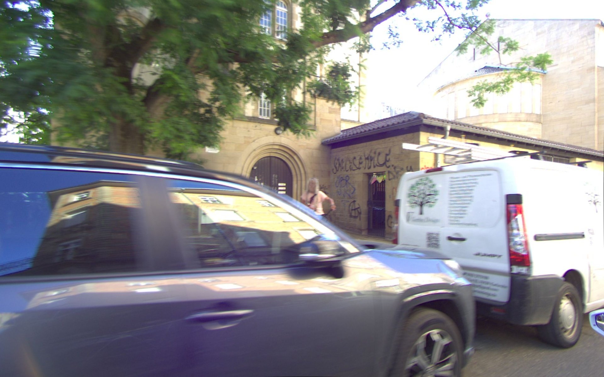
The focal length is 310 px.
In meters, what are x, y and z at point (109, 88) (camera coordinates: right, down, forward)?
(-2.84, -1.44, 4.52)

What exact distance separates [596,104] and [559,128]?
236 centimetres

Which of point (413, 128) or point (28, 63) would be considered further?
point (413, 128)

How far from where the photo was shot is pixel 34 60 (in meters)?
2.80

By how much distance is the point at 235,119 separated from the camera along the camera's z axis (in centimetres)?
1052

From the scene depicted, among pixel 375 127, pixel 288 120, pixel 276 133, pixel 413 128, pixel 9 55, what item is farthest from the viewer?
pixel 276 133

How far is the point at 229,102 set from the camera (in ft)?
15.7

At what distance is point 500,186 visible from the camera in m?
3.10

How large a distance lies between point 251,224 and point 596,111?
27912 mm

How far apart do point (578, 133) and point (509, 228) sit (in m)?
25.6

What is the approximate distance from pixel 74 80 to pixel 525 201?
172 inches

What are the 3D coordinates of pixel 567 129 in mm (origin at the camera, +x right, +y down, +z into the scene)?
(18926, -4226, 22228)

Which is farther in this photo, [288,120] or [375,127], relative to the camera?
[375,127]

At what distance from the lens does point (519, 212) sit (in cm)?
301

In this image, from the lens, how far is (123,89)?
435 cm

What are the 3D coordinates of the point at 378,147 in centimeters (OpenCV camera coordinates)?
(242, -135, 1010)

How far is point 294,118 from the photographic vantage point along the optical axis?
21.7 ft

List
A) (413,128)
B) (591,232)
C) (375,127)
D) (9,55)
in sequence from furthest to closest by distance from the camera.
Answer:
1. (375,127)
2. (413,128)
3. (591,232)
4. (9,55)

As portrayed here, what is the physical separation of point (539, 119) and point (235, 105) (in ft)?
89.4

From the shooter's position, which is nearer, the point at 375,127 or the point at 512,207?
the point at 512,207

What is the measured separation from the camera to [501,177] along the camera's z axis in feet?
10.2

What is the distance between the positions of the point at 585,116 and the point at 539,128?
2.74 meters

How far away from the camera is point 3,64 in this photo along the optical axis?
2.90 meters
